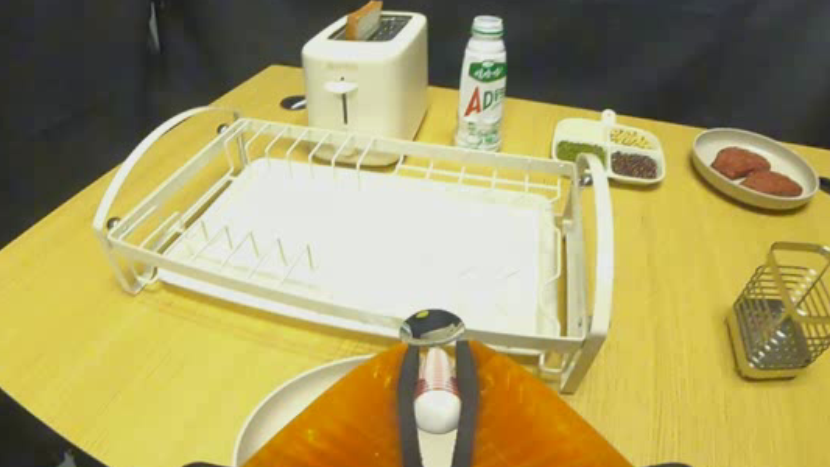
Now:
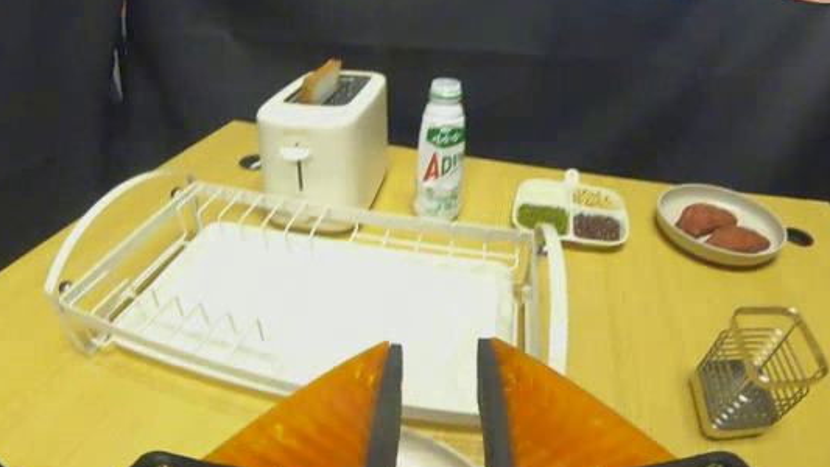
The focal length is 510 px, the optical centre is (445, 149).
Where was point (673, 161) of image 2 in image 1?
[708, 105]
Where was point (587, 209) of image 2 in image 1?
[624, 148]
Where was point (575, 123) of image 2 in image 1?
[612, 66]
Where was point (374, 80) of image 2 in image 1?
[415, 19]
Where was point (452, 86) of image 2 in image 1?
[493, 22]
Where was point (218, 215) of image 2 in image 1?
[264, 150]
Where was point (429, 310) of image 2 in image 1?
[473, 240]
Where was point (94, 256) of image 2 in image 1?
[142, 192]
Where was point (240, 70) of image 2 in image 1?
[279, 17]
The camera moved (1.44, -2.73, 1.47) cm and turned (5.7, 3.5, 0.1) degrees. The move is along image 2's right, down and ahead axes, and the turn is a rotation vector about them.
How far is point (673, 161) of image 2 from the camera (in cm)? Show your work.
Same point in image 1: (708, 105)
Lens distortion: too large to triangulate
Estimated depth: about 96.4 cm
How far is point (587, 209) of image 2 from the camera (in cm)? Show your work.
Same point in image 1: (624, 148)
Lens distortion: too large to triangulate
Estimated depth: about 71.0 cm
